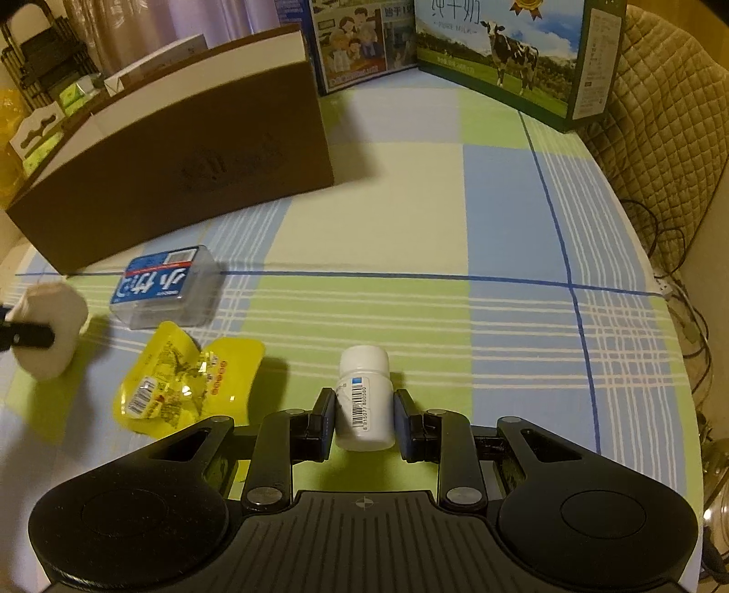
If this photo were flipped top to bottom, would the small white bottle @ (364, 399) appear to the left or right of the pouch?
A: left
B: right
B
Which of the two gets the smaller horizontal pixel coordinate, the pouch or the small white bottle @ (364, 399)?
A: the small white bottle
B: the pouch
B
